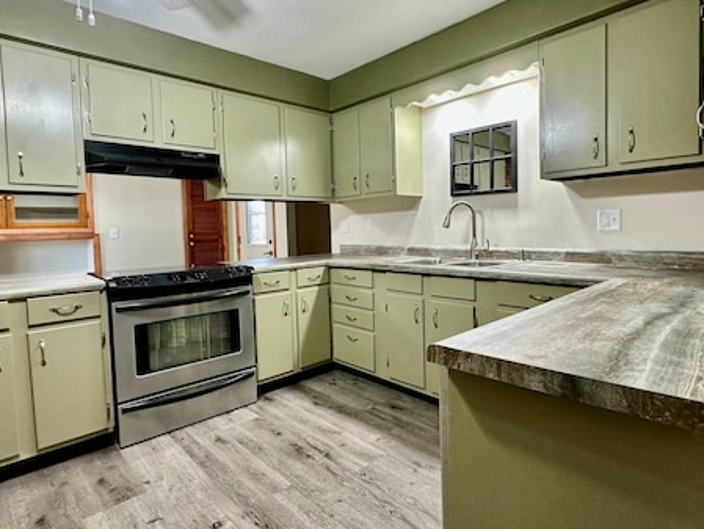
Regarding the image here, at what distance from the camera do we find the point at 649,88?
1813 mm

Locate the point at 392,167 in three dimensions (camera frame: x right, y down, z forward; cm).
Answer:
(33, -75, 319)

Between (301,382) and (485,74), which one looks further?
(301,382)

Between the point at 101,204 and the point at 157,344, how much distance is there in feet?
9.57

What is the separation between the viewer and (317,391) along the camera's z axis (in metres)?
3.09

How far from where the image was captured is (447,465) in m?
0.89

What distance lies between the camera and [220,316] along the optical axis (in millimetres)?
2874

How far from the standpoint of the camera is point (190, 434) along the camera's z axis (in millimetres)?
2605

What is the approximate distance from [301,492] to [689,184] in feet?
7.74

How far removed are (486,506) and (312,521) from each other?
1140mm

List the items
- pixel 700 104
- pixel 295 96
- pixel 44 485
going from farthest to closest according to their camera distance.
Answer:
pixel 295 96, pixel 44 485, pixel 700 104

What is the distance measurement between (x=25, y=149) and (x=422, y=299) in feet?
7.75

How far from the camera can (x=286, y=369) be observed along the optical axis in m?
3.19

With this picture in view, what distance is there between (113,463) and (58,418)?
0.36 meters

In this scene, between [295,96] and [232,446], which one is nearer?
[232,446]

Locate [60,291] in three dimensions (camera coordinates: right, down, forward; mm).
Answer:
(-1447, 125, 2331)

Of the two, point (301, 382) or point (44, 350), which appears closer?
point (44, 350)

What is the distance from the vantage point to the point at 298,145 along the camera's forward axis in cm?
358

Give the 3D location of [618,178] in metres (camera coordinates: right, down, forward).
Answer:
(1.49, -0.48, 2.18)

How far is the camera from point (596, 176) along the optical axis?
2157 mm

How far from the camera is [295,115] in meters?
3.55

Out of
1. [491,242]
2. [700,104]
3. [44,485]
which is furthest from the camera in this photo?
[491,242]

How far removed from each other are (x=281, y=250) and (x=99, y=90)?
104 inches
